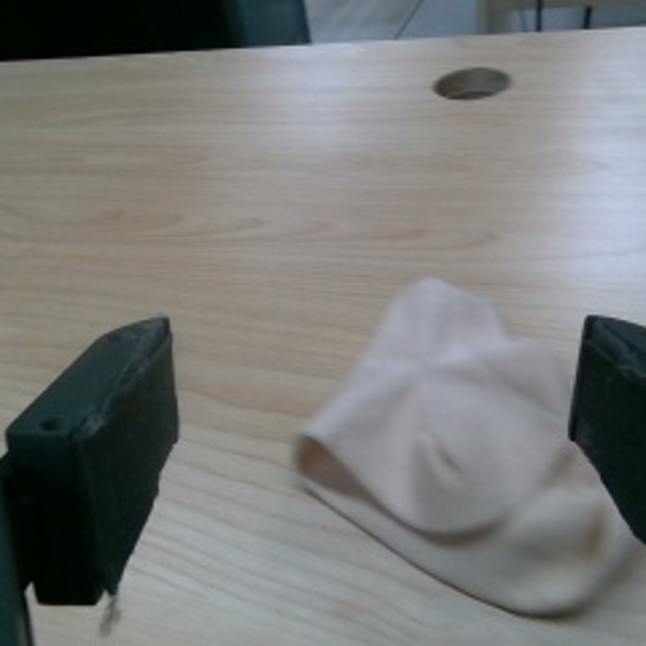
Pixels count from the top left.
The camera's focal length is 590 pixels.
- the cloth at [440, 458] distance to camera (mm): 172
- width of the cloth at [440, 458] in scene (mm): 96
